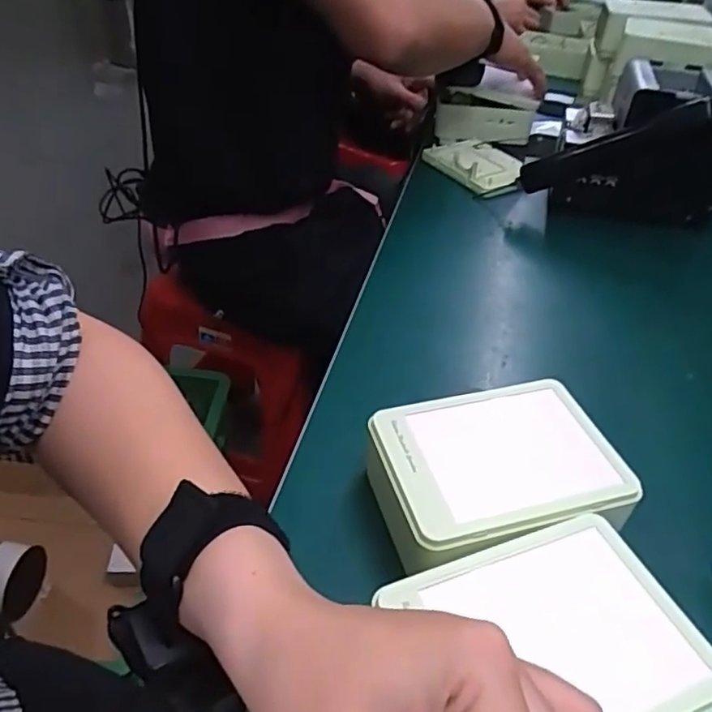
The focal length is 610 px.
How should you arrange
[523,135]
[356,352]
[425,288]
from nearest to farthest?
[356,352] < [425,288] < [523,135]

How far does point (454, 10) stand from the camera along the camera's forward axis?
2.344ft

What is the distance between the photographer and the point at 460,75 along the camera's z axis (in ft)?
2.62

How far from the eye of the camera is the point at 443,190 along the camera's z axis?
2.549 feet

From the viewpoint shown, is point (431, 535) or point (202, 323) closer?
point (431, 535)

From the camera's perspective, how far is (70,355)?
0.970 ft

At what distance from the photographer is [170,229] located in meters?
0.93

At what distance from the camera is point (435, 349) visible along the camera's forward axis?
0.51 metres

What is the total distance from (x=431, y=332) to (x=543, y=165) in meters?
0.32

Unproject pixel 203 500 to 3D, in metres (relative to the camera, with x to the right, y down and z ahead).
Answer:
(-0.061, 0.058, 0.244)

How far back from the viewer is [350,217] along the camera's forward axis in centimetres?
93.7

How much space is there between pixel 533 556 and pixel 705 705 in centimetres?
9.3

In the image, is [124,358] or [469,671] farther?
[124,358]

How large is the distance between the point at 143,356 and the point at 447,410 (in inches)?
7.53

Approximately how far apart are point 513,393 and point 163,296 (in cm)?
70.5

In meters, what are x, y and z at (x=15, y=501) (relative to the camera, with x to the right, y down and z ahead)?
(-0.570, 0.243, 1.025)

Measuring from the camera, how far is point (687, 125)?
2.103 ft

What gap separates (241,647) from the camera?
203 mm

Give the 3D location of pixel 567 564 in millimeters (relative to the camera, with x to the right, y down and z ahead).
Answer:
(110, 109, 320)

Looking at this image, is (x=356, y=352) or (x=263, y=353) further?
(x=263, y=353)

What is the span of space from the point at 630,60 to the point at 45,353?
30.46 inches

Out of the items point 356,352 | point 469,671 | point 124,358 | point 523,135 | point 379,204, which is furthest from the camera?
point 379,204

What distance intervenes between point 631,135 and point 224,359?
686 mm
